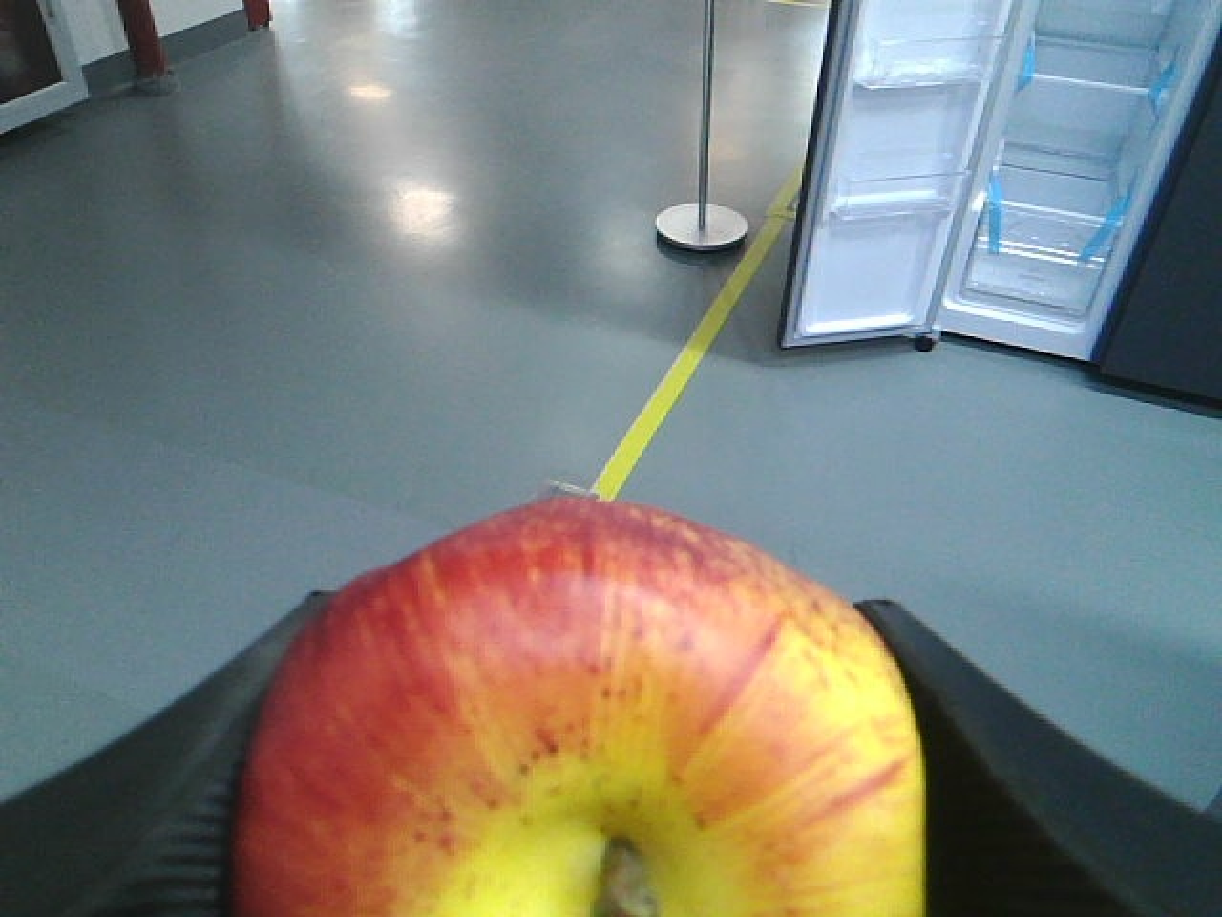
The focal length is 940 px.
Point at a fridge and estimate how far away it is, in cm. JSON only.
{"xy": [995, 138], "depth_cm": 202.2}
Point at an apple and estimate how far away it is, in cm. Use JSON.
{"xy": [587, 707], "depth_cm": 8.4}
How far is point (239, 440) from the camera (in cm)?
198.7
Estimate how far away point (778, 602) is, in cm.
9.3
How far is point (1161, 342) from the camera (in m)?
2.066
